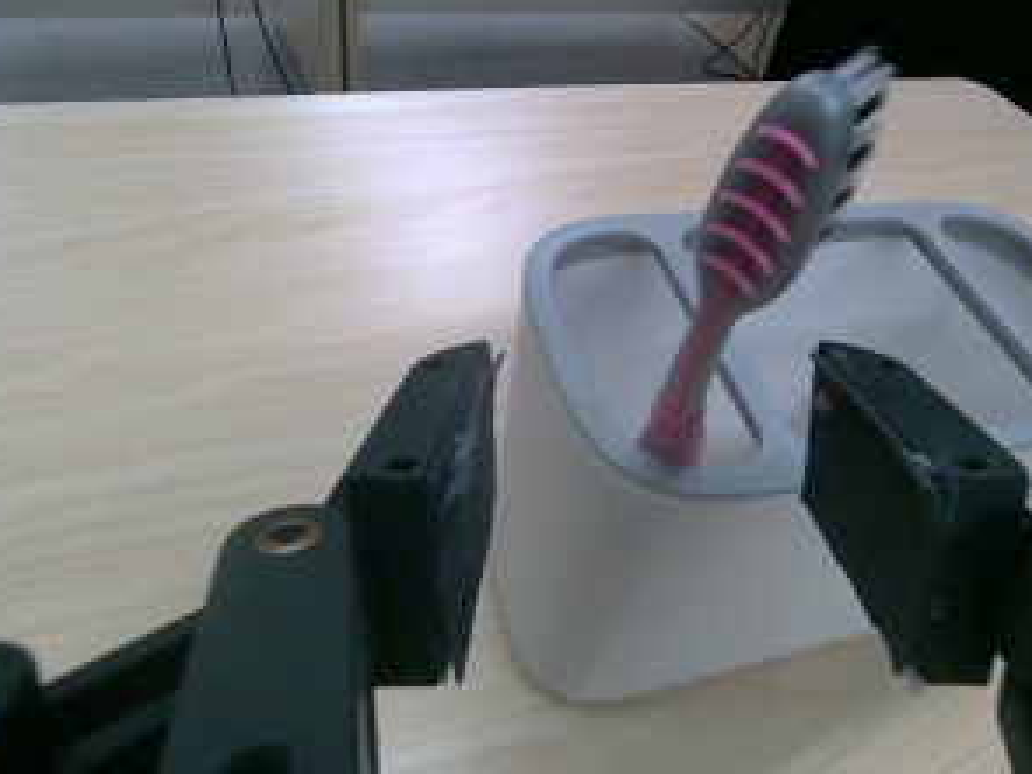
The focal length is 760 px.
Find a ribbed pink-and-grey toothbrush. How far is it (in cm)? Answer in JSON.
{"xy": [788, 176], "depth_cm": 8.0}
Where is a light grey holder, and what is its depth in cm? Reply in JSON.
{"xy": [669, 576], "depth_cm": 15.1}
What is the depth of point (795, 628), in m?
0.20
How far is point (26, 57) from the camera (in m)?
1.38
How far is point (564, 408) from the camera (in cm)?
13.6
